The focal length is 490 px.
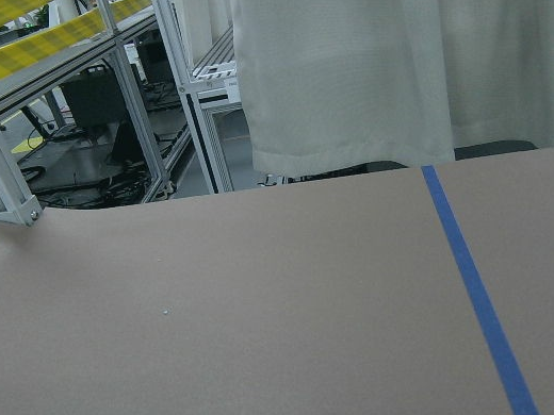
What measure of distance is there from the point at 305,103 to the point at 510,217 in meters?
0.692

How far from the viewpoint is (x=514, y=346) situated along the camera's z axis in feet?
0.822

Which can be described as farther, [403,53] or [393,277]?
[403,53]

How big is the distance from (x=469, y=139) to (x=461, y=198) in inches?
28.38

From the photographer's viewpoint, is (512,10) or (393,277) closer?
(393,277)

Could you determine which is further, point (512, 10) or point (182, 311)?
point (512, 10)

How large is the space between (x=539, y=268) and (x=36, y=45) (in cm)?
173.2

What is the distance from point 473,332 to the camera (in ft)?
0.867

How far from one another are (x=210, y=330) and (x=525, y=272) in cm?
19.2

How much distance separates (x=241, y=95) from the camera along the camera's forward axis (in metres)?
1.011

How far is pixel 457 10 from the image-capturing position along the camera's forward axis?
89.3 centimetres

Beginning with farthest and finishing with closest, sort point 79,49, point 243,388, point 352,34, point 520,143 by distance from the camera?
1. point 79,49
2. point 520,143
3. point 352,34
4. point 243,388

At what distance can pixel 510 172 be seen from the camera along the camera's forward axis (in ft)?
1.303

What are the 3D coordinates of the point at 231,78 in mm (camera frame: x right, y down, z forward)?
(-93, -265, 1012)

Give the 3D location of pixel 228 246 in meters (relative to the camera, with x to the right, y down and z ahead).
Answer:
(-0.038, 0.031, 0.389)

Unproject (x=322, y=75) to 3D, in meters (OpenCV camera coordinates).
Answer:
(0.088, -0.259, 0.971)

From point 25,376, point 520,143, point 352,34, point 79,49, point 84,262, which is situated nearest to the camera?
point 25,376

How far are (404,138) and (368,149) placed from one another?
8.1 centimetres

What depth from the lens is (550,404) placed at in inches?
8.63

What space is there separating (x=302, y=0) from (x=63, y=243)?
666mm

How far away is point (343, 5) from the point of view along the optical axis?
2.997 feet

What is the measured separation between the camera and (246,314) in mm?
314

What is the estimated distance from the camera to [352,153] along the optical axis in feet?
3.464
